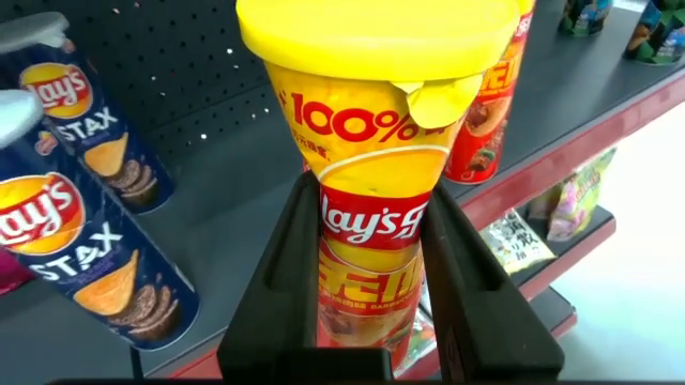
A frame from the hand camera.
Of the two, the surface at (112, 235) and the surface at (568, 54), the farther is the surface at (568, 54).
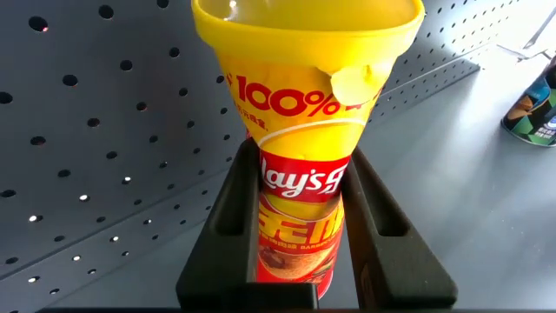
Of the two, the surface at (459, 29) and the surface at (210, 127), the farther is the surface at (459, 29).
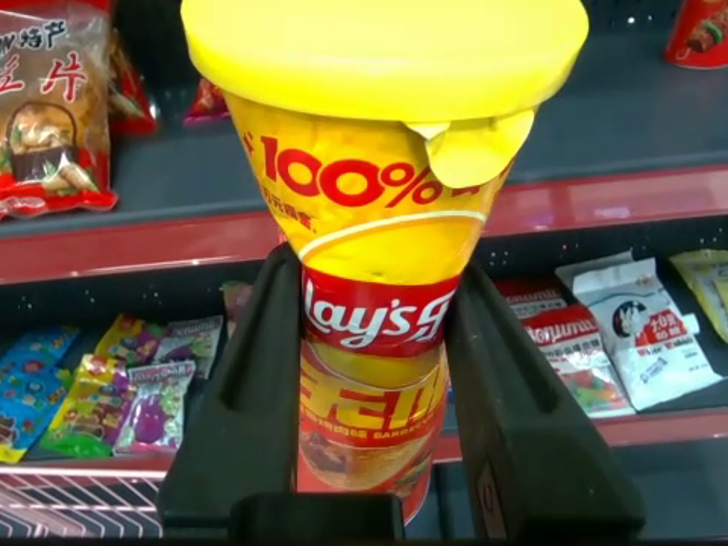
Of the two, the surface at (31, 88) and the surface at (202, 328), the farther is the surface at (202, 328).
